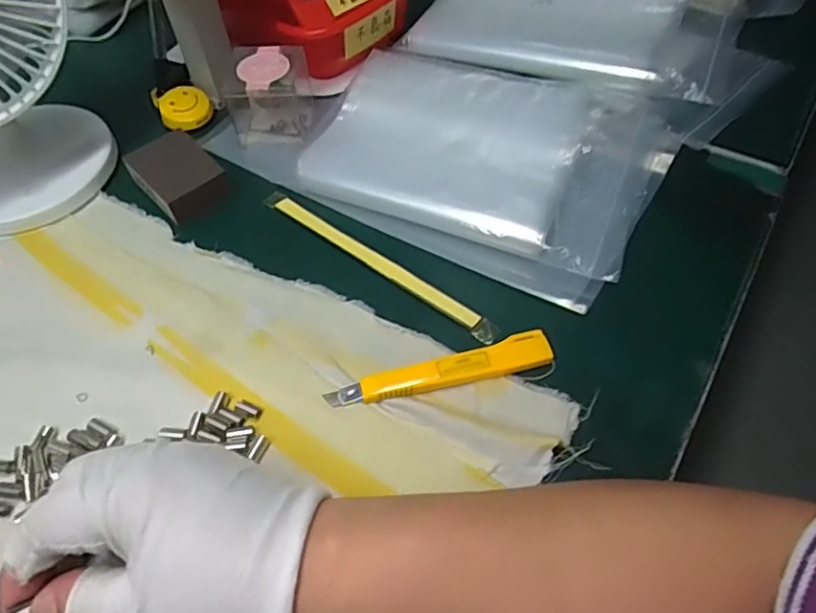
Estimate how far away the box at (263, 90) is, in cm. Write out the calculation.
Edges: (269, 46), (269, 142)
Actual size across the line of sight ≈ 7.7 cm
Size in the image = 142 - 46 = 96 px
Focal length ≈ 580 px
Distance from the camera = focal length · actual size / size in the image = 580 · 7.7 / 96 = 46.5 cm
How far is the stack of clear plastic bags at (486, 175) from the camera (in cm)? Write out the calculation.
Edges: (346, 91), (639, 219)
Actual size across the line of sight ≈ 23.6 cm
Size in the image = √((639 - 346)² + (219 - 91)²) = 320 px
Distance from the camera = focal length · actual size / size in the image = 580 · 23.6 / 320 = 42.8 cm
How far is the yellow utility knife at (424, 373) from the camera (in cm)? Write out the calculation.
Edges: (326, 401), (550, 344)
Actual size across the line of sight ≈ 13.5 cm
Size in the image = √((550 - 326)² + (401 - 344)²) = 231 px
Distance from the camera = focal length · actual size / size in the image = 580 · 13.5 / 231 = 33.9 cm
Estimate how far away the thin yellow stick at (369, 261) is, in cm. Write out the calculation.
Edges: (270, 196), (477, 324)
Actual size across the line of sight ≈ 16.6 cm
Size in the image = √((477 - 270)² + (324 - 196)²) = 243 px
Distance from the camera = focal length · actual size / size in the image = 580 · 16.6 / 243 = 39.6 cm
